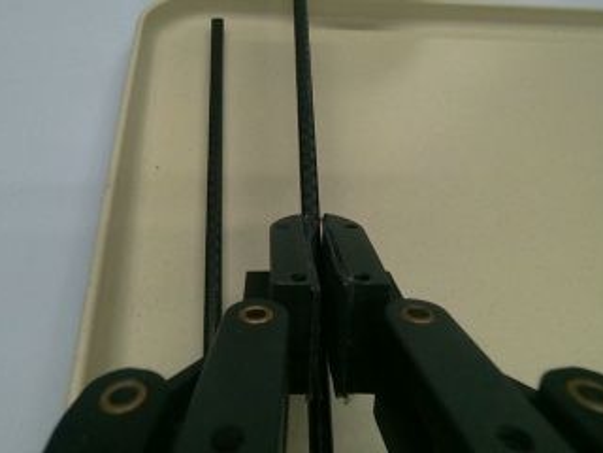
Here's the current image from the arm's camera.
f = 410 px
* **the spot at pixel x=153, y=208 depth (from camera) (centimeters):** 13.5
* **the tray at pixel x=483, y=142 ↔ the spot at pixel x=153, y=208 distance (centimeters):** 14.0
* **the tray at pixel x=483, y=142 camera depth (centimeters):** 18.2
